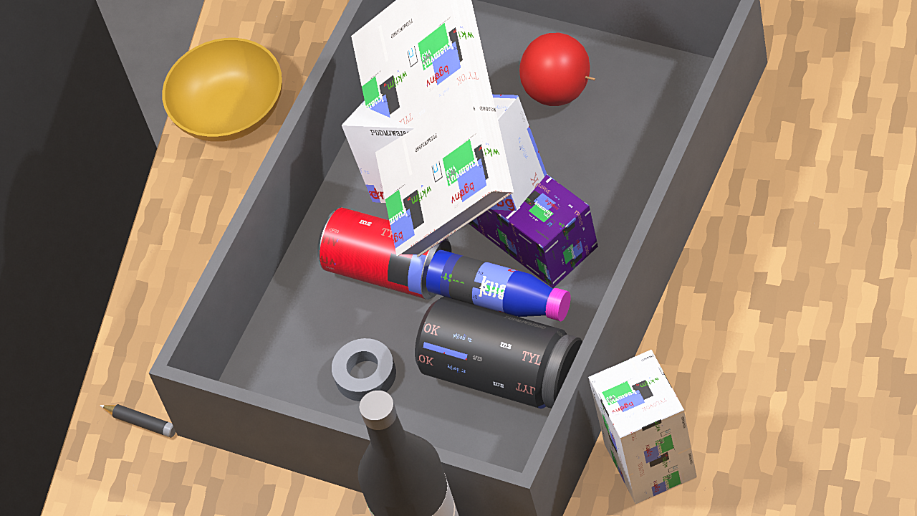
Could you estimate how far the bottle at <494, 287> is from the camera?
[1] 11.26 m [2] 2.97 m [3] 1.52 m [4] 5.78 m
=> 2
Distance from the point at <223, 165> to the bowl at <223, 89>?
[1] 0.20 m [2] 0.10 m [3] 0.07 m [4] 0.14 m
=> 2
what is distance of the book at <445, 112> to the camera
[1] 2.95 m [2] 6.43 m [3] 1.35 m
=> 1
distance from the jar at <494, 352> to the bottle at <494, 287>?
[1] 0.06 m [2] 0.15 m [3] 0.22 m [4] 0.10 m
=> 1
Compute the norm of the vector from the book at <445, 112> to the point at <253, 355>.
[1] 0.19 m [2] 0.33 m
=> 2
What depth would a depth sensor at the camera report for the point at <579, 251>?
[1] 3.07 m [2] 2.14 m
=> 1
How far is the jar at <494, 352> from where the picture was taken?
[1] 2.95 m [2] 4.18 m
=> 1
